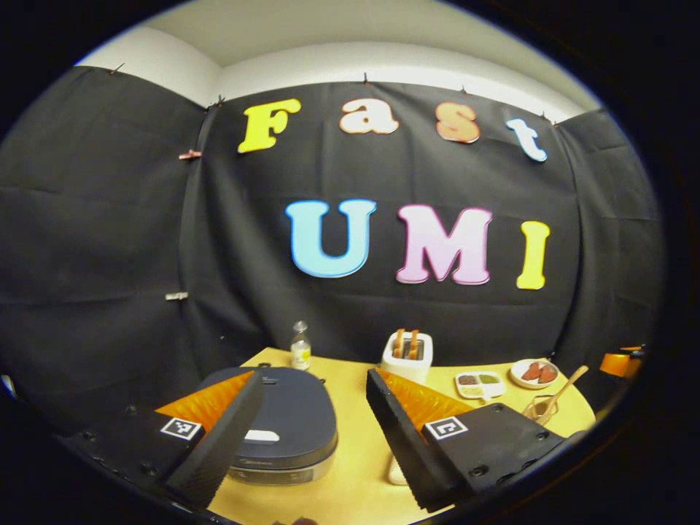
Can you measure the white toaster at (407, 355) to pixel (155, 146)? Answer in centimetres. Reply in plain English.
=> Around 128.6 cm.
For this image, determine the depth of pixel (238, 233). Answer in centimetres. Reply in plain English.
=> Close to 83.9 cm.
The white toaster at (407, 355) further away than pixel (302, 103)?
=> No.
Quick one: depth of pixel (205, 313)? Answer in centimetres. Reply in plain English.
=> 82.6 cm from the camera.
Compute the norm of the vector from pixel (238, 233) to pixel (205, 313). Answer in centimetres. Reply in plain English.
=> They're about 41.3 cm apart.
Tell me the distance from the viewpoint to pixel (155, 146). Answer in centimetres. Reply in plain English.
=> The depth is 61.5 cm.
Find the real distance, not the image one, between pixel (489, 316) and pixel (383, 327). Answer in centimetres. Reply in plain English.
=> They're about 40.5 cm apart.
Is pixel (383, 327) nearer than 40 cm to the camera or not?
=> No.
